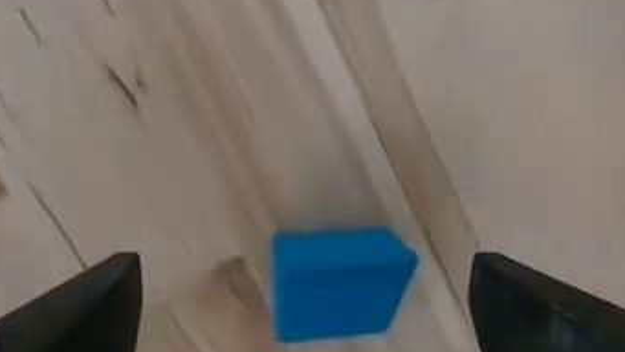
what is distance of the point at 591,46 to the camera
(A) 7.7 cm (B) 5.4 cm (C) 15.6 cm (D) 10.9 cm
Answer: C
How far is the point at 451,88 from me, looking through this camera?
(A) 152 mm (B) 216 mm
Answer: A
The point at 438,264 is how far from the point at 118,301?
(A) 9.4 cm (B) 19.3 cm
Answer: A
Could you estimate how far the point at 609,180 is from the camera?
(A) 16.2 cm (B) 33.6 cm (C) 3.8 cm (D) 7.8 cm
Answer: A
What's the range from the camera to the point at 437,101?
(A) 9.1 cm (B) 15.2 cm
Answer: B
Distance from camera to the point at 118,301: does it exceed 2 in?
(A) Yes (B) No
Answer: A
